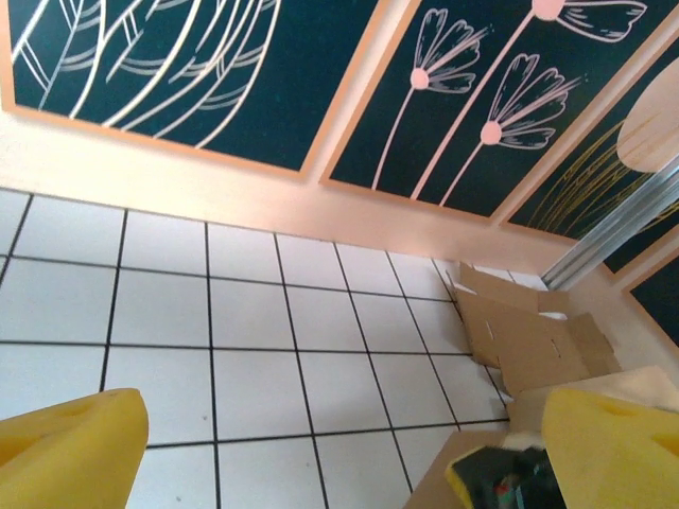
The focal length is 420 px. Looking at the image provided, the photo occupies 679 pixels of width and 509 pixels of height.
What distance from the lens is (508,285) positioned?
2.558ft

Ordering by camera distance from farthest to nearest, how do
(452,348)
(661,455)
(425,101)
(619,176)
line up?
1. (619,176)
2. (452,348)
3. (425,101)
4. (661,455)

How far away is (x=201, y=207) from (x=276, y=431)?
0.303 meters

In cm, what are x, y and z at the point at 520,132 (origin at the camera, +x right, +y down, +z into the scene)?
(25.8, -17.6, 58.9)

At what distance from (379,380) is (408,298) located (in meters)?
0.172

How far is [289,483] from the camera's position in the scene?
15.37 inches

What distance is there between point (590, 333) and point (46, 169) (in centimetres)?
89.4

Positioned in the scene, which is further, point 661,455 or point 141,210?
point 141,210

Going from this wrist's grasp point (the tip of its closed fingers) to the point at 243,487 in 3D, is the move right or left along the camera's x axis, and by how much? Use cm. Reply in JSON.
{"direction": "left", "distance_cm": 8.5}

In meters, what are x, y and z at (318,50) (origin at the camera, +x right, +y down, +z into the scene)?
(-0.020, -0.220, 0.444)

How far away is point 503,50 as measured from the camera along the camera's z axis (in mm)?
491

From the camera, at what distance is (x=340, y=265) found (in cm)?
63.6

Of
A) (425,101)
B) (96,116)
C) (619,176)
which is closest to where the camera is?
(96,116)

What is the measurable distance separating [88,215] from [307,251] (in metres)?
0.287

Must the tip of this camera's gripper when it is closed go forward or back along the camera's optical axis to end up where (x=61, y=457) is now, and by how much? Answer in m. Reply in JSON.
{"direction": "back", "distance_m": 0.027}

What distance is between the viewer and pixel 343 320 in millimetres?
563

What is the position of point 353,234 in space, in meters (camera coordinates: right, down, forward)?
(0.026, -0.035, 0.667)

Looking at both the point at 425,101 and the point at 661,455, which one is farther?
the point at 425,101

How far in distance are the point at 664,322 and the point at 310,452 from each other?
668mm

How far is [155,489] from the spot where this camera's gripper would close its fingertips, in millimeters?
331

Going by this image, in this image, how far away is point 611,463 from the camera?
72 mm

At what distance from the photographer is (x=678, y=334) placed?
69.9cm

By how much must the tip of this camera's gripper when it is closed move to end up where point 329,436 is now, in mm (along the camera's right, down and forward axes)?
(-10, 155, 347)

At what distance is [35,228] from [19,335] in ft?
0.453

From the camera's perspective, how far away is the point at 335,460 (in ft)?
1.395

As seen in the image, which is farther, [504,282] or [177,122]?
[504,282]

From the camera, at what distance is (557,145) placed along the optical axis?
0.627 m
